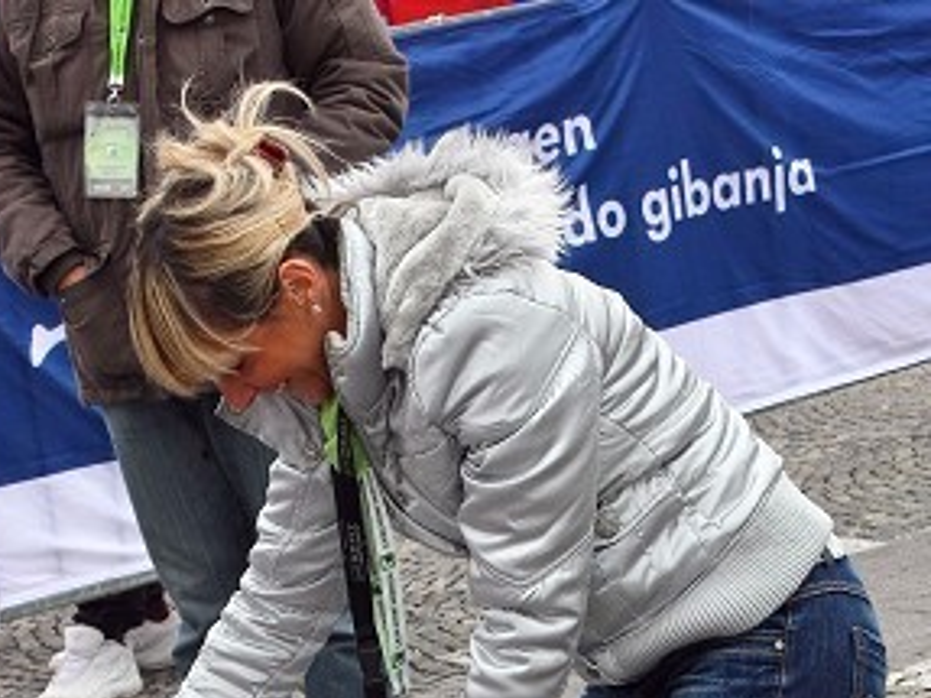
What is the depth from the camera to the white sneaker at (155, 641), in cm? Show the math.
Opposite edges: (169, 610), (168, 668)
True span parallel to the image plane ≈ 16.4 cm
Span in the image = sqrt((169 - 168)^2 + (668 - 610)^2) = 58 px
Focal length ≈ 4800 px
Depth = focal length * true span / span in the image = 4800 * 16.4 / 58 = 1357.2 cm
